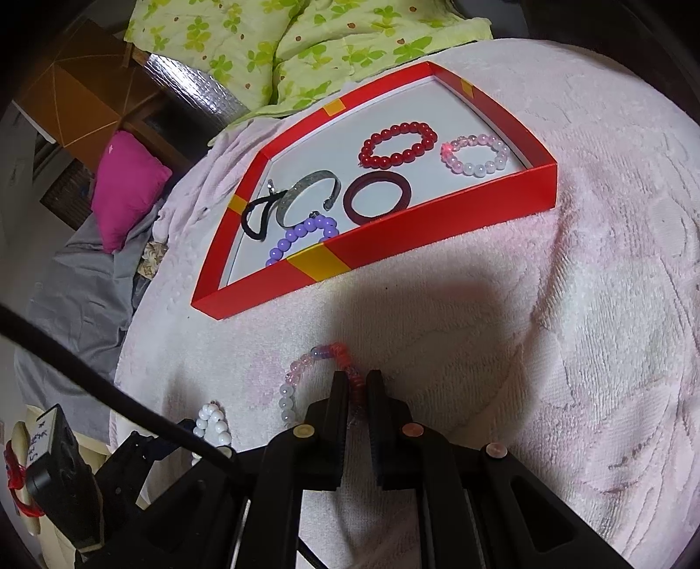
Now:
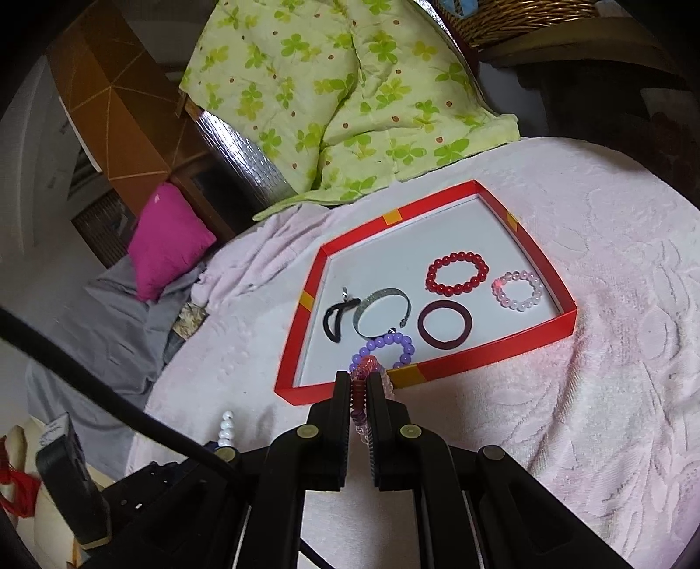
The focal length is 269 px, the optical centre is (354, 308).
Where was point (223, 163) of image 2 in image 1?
[175, 99]
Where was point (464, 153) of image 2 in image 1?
[426, 50]
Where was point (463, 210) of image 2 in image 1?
[415, 92]
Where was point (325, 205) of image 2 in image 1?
[277, 117]
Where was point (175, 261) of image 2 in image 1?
[135, 205]
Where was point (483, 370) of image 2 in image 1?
[425, 250]
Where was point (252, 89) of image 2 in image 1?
[198, 22]
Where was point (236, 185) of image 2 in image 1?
[192, 117]
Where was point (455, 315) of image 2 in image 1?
[391, 187]
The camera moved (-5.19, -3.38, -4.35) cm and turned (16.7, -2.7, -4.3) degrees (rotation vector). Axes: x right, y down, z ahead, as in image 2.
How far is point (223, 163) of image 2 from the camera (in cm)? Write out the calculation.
In image 1: (175, 99)
Lens distortion: too large to triangulate
Estimated depth ~ 92.8 cm
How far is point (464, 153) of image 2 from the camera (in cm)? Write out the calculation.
In image 1: (426, 50)
Lens distortion: too large to triangulate
Estimated depth ~ 48.5 cm
